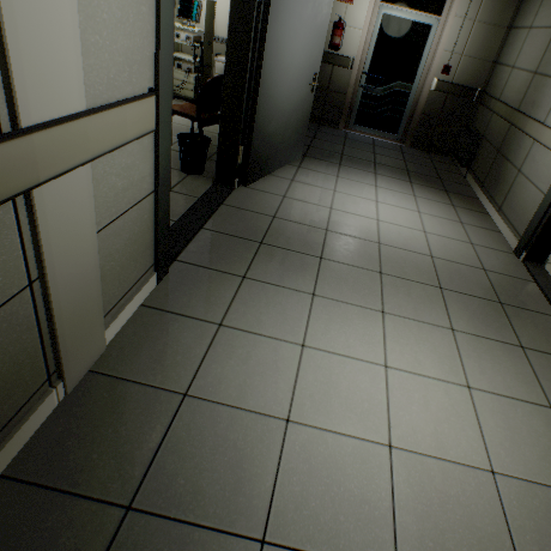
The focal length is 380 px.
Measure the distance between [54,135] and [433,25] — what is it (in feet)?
21.4

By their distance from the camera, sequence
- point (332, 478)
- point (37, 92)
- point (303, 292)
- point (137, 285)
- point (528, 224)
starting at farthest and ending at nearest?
1. point (528, 224)
2. point (303, 292)
3. point (137, 285)
4. point (332, 478)
5. point (37, 92)

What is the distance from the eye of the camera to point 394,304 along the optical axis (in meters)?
2.73

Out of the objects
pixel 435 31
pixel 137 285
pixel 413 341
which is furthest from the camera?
pixel 435 31

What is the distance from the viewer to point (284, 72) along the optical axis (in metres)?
3.62

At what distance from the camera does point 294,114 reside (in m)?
4.22

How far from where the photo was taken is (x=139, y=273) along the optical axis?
89.5 inches

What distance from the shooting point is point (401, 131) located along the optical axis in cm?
663

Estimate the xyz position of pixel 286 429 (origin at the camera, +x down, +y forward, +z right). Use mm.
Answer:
(705, 1842, 65)

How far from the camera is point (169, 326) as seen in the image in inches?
88.8

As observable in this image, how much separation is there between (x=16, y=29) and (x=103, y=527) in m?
1.57

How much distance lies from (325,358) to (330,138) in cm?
480

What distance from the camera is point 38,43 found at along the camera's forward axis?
1.11m

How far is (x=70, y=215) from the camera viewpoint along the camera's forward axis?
1471 mm

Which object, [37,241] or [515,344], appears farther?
[515,344]

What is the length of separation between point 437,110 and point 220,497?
6.64 m

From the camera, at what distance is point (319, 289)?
2744mm

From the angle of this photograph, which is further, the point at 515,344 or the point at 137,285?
the point at 515,344

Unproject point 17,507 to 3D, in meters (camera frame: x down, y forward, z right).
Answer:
(0.79, 1.48, -0.87)

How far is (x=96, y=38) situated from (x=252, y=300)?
63.6 inches

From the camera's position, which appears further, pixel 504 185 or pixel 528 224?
pixel 504 185

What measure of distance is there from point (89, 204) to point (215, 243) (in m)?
1.47

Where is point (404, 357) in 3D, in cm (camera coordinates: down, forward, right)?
(49, 232, 80)
